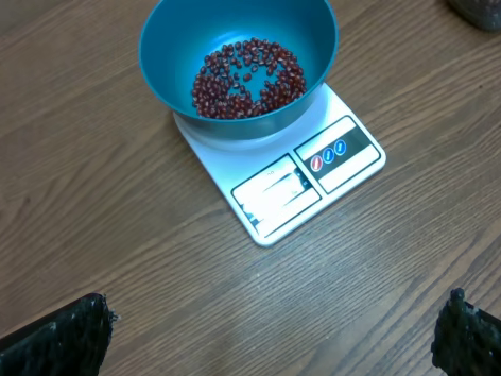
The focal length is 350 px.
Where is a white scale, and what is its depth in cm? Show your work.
Location: (282, 174)
Opposite edges: (216, 183), (341, 100)
Span in the image = √((341 − 216)² + (183 − 100)²) = 150 px
True span ≈ 15.0 cm
Distance from the camera = focal length × true span ÷ span in the image = 350 × 15.0 ÷ 150 = 35.0 cm
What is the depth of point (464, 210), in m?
0.325
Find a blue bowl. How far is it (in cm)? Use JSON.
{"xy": [190, 26], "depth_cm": 33.5}
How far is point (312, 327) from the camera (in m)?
0.297
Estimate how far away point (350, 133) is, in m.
0.340
